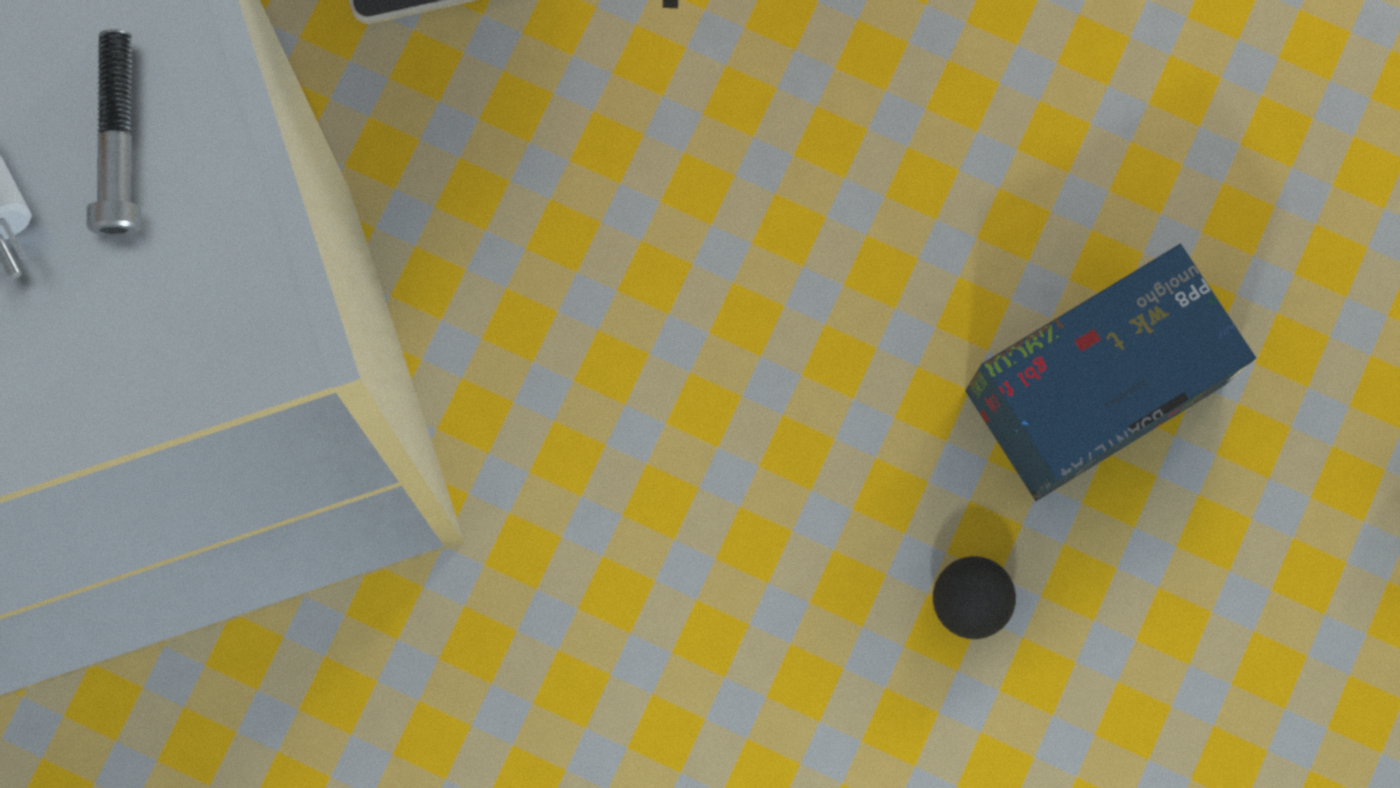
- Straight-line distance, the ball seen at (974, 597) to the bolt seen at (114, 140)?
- I get 0.56m.
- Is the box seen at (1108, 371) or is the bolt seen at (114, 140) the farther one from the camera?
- The box, by depth.
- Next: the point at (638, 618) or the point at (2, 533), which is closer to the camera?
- The closer one is the point at (2, 533).
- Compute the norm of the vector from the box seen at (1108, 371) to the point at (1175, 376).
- Straight line: 0.03m.
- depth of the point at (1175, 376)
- About 1.27m.
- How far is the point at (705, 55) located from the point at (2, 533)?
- About 0.48m, straight-line.
